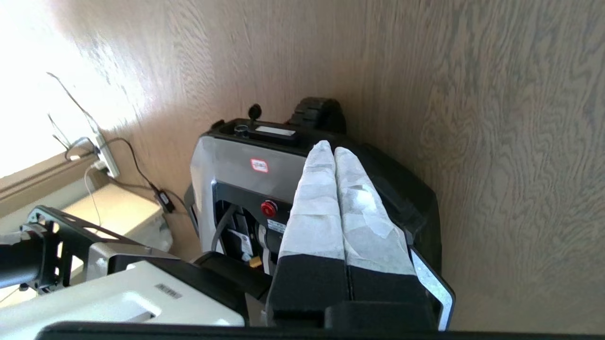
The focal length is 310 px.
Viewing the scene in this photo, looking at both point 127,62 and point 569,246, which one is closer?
point 569,246

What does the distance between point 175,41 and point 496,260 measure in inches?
35.63

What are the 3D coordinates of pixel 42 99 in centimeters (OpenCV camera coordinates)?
(-121.0, -32.3, 139.7)

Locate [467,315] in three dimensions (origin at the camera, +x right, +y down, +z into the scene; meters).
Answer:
(0.397, 0.355, 0.734)

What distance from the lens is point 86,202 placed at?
1.365m

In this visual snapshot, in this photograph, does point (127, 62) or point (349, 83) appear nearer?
point (349, 83)

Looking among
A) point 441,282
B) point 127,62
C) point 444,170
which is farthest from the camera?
point 127,62

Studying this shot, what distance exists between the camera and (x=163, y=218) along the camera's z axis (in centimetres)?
136.1

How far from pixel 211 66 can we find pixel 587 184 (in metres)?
0.791

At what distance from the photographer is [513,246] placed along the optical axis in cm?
58.8

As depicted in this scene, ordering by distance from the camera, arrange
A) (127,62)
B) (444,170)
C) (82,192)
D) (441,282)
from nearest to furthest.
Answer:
(441,282) → (444,170) → (127,62) → (82,192)

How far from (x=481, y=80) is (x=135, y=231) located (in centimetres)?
132.6

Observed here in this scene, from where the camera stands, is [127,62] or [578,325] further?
[127,62]

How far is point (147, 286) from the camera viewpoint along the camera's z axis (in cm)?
36.0

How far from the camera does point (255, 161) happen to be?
477 mm

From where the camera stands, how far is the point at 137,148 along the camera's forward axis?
1.161 meters

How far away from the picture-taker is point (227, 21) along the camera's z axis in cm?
66.9

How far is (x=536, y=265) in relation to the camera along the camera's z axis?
0.582 meters

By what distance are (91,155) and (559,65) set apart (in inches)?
63.84

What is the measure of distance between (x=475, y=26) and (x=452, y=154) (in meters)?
0.216

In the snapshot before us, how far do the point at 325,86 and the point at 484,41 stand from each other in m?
0.286

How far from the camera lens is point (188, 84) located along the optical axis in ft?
2.753

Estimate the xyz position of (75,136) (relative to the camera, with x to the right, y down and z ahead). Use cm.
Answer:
(-106.5, -15.6, 141.0)
